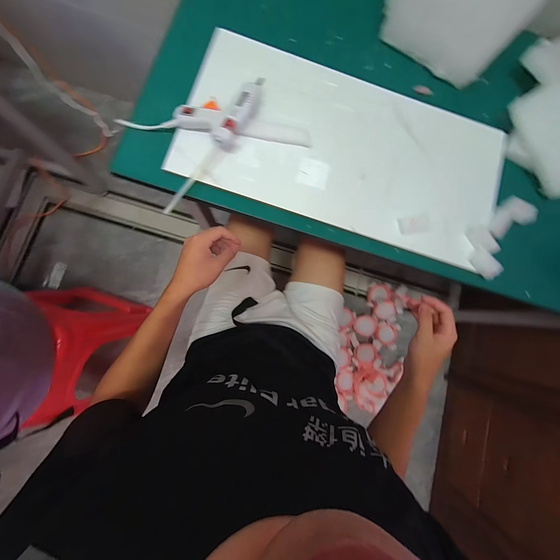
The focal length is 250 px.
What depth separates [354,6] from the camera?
50.3 centimetres

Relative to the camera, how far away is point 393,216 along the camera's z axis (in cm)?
46.9

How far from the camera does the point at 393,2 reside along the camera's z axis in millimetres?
481

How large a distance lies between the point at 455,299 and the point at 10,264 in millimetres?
1975

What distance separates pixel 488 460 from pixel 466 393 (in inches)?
9.80

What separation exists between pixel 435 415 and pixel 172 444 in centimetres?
129.3

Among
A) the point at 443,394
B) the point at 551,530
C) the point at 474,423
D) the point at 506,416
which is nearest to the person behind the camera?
the point at 551,530

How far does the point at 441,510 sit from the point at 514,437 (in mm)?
539

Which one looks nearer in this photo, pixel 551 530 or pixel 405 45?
pixel 405 45

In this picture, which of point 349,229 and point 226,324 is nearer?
point 349,229

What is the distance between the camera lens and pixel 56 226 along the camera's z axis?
1202 millimetres

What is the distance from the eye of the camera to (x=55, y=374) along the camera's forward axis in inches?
26.76

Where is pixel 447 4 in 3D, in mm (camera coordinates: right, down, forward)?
(295, -483, 446)

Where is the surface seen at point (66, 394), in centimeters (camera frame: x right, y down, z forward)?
(-60.6, 32.4, 72.1)

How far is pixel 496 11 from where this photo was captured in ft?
1.370

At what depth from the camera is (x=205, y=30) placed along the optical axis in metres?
0.479

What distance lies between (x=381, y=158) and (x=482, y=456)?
116.2 centimetres

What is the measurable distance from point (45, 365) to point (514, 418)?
1.437 meters

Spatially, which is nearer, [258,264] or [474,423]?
[258,264]

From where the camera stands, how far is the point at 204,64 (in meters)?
0.455

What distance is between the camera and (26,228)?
1.122 m

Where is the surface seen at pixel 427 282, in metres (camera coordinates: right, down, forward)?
(0.710, 0.012, 1.225)

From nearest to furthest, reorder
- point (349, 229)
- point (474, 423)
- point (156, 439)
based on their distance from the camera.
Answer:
point (156, 439) < point (349, 229) < point (474, 423)
